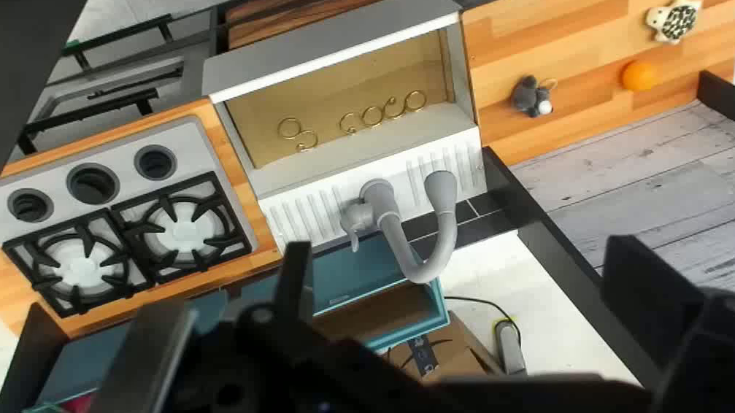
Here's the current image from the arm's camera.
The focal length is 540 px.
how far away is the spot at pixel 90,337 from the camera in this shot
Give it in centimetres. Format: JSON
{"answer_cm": 75.0}

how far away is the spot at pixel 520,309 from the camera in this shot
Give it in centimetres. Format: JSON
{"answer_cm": 102.7}

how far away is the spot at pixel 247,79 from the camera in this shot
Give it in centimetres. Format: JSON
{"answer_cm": 70.7}

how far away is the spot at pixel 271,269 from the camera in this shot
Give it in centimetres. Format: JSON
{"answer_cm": 78.0}

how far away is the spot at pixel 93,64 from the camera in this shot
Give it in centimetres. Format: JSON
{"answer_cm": 100.6}

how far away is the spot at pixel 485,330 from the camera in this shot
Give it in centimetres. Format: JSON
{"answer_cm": 103.8}

